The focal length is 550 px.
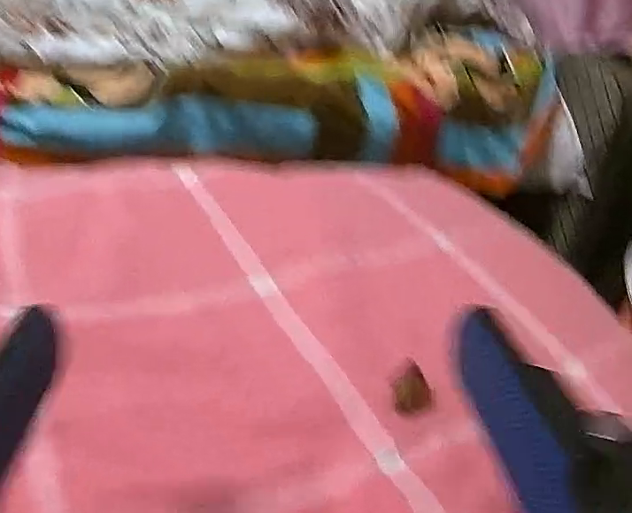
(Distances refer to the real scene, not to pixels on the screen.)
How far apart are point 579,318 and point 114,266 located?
0.23m

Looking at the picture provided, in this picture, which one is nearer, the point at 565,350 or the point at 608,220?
the point at 565,350

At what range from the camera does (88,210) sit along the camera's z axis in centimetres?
26.5

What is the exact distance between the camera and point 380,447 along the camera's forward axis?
179 millimetres

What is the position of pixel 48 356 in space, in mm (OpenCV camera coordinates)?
(-49, 20, 92)

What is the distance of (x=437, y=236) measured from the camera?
0.30 m

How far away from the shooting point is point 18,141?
519 mm

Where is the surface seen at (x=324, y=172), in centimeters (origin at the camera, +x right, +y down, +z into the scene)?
(0.6, -5.3, 34.6)

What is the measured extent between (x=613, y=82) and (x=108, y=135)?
745 millimetres

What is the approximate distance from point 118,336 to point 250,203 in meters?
0.12

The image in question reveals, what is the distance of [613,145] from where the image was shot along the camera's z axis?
0.76 meters

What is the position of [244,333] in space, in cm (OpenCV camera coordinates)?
(-2.8, 3.1, 21.7)

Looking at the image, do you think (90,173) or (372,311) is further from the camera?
(90,173)

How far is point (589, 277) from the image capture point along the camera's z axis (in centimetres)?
86.7

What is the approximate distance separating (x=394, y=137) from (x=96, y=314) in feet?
1.87

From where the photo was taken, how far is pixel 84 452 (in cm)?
15.8

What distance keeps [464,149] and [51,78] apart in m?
0.59

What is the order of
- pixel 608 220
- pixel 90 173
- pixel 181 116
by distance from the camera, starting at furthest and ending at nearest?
pixel 608 220 → pixel 181 116 → pixel 90 173

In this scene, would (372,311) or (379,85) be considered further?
(379,85)

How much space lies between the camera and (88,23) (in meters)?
0.72

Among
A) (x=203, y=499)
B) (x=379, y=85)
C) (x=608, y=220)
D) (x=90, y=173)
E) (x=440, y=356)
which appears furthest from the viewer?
(x=608, y=220)

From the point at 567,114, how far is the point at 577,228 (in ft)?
0.63

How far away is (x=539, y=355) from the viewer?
0.760 ft
